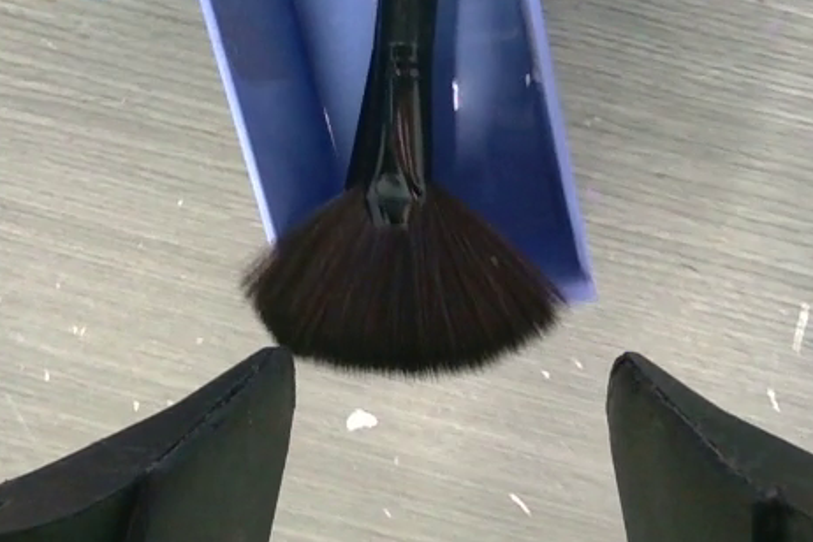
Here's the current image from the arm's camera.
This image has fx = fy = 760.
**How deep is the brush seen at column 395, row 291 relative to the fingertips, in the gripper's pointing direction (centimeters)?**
1.7cm

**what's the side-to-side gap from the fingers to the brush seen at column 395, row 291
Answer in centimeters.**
left 1.1cm

